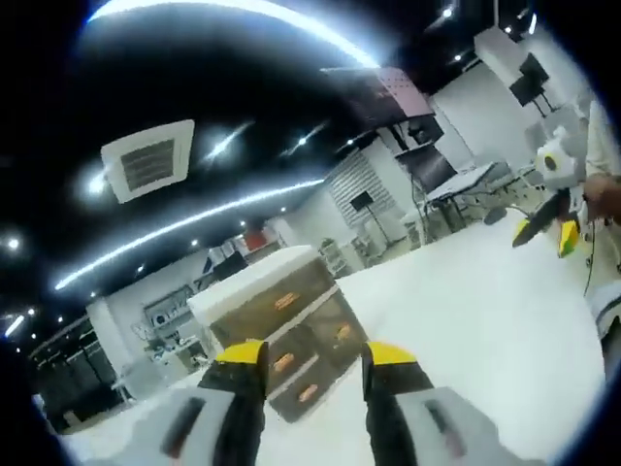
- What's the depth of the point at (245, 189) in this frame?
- Approx. 388.3 centimeters
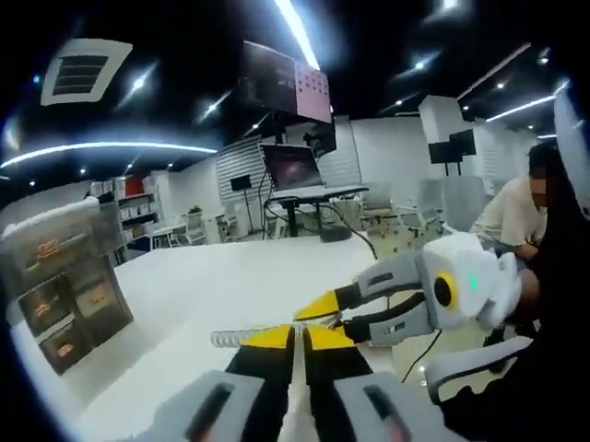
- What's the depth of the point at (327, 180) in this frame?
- Approx. 464.6 centimeters
